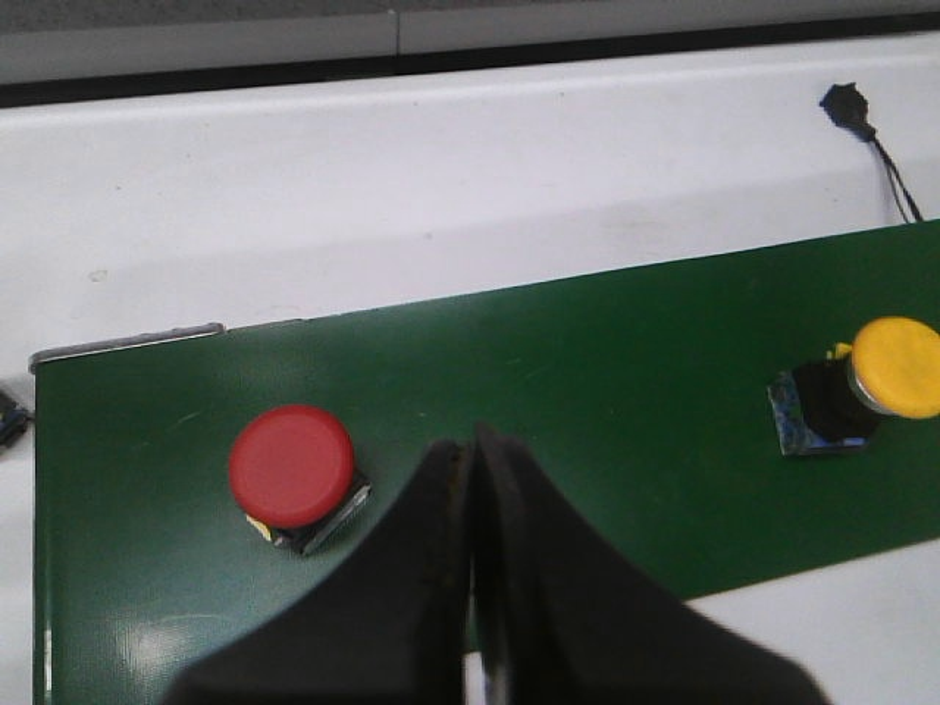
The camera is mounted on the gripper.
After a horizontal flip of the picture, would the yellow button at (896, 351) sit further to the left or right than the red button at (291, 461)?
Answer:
left
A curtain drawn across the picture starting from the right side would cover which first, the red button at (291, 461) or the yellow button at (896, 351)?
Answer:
the yellow button
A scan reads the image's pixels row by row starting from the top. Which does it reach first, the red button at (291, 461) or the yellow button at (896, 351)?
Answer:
the yellow button
